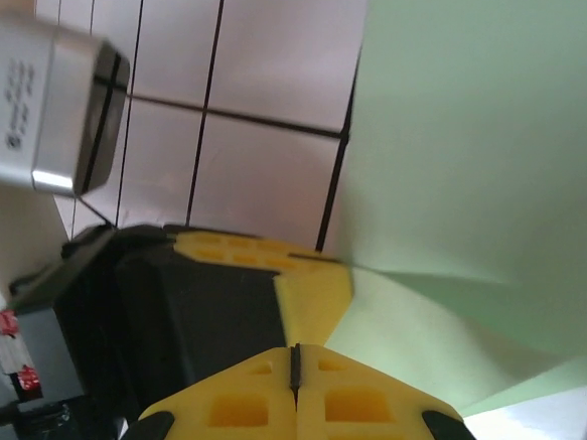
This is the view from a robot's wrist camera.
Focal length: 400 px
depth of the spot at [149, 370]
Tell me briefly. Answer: 11.8 cm, roughly.
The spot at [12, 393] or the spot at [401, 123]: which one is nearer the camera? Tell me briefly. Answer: Looks like the spot at [12, 393].
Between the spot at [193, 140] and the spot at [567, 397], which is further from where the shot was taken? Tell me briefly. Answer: The farther one is the spot at [193, 140].
